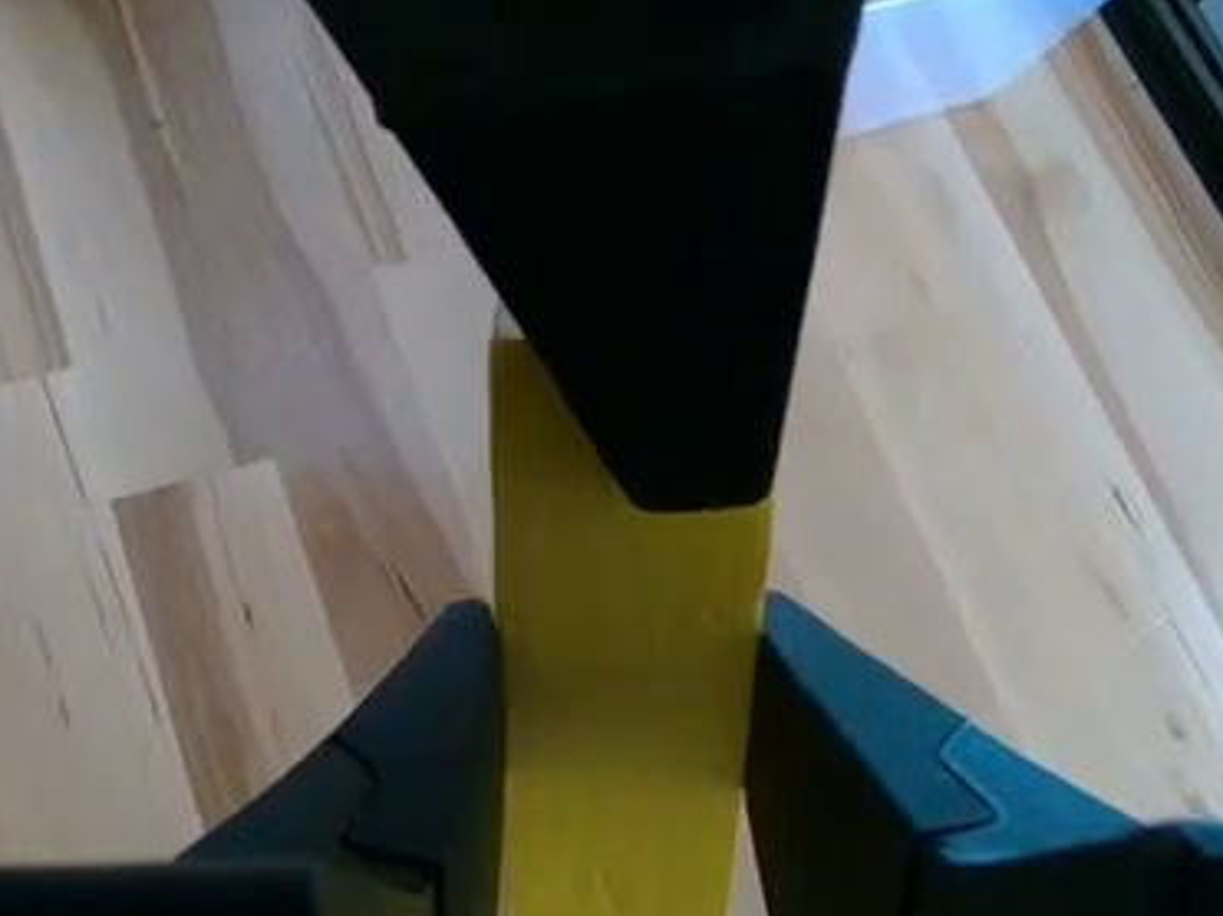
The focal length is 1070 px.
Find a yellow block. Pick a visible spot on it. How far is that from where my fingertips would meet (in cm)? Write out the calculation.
Where the fingertips would meet: pixel (616, 642), depth ≈ 10.9 cm
Yellow block: pixel (627, 584), depth ≈ 9.3 cm
Forward = object depth − fingertip depth = 9.3 − 10.9 = -1.6 cm
Right of the fingertips ≈ -0.1 cm
Down from the fingertips ≈ -0.8 cm
Straight-line distance = √(forward² + right² + down²) = √((-1.6)² + (-0.1)² + (-0.8)²) = 1.8 cm
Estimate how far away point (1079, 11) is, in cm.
35.7
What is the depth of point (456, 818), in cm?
6.9
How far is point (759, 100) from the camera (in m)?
0.060
